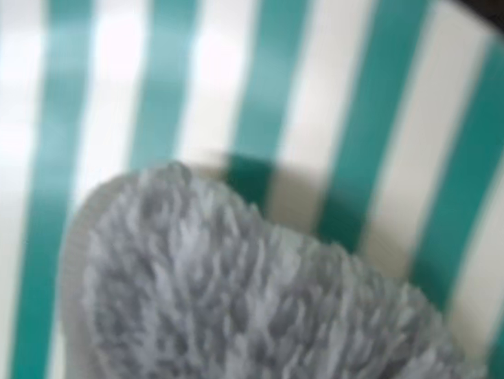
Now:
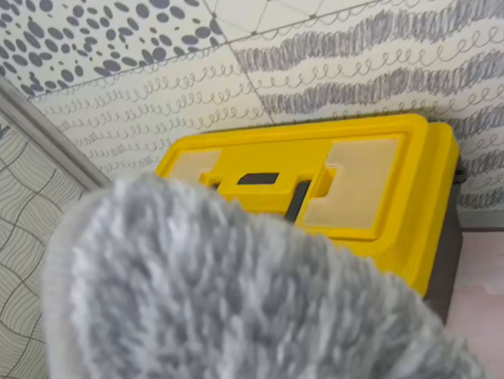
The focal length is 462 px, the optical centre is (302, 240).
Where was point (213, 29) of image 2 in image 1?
out of view
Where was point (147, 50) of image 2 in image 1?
out of view
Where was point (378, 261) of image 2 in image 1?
out of view
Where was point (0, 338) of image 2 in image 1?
out of view
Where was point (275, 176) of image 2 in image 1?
out of view
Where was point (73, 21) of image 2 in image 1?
out of view
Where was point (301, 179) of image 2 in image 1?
out of view
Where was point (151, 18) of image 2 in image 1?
out of view
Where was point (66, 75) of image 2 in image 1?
out of view
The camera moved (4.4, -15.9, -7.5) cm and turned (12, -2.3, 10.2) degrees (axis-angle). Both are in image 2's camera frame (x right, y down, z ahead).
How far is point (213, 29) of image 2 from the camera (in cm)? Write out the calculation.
Same point in image 1: out of view, so can't triangulate
Estimated depth ≈ 47.5 cm
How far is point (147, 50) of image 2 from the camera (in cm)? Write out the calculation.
Same point in image 1: out of view, so can't triangulate
Estimated depth ≈ 52.8 cm
